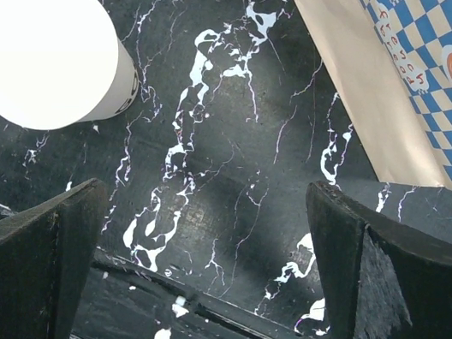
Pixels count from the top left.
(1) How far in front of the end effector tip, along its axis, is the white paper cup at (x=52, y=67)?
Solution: 88 mm
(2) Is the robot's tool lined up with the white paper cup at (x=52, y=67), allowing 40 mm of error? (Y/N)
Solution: N
